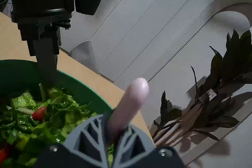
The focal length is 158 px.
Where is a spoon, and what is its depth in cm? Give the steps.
Location: (131, 104)
Edge pixels: (116, 105), (133, 118)
Span in the image = √((133 − 116)² + (118 − 105)²) = 21 px
Actual span ≈ 1.3 cm
Depth = focal length × actual span / span in the image = 158 × 1.3 / 21 = 9.8 cm
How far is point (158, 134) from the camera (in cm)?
145.7
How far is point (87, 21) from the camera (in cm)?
222.6
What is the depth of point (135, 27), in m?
2.37
